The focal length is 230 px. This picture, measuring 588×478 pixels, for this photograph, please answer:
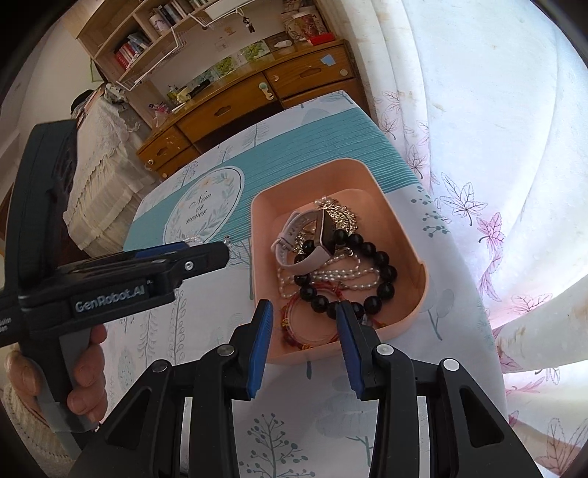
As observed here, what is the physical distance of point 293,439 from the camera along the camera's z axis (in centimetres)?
14.9

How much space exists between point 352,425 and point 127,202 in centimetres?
156.8

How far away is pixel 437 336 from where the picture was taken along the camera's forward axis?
15.0 centimetres

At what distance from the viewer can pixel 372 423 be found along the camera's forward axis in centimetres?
13.5

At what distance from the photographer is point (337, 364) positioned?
172mm

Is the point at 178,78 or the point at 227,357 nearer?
the point at 227,357

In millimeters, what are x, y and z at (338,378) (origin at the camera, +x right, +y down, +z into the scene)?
(30, 104, 165)

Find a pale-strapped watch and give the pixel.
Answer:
(312,243)

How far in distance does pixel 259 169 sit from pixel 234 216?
9.9cm

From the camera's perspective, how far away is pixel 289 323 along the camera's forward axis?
0.20 metres

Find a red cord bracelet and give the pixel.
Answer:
(312, 324)

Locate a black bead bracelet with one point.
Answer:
(382, 272)

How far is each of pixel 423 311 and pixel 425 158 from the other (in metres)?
0.47

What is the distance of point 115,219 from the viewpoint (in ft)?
3.91

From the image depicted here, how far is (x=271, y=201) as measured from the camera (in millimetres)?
255

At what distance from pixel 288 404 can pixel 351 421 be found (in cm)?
5.8

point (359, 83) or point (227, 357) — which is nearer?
point (227, 357)

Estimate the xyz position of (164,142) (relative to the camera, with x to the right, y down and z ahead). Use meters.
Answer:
(-0.722, -0.574, 0.904)

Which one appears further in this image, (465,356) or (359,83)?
(359,83)

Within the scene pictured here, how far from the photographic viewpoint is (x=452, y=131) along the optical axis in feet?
0.75
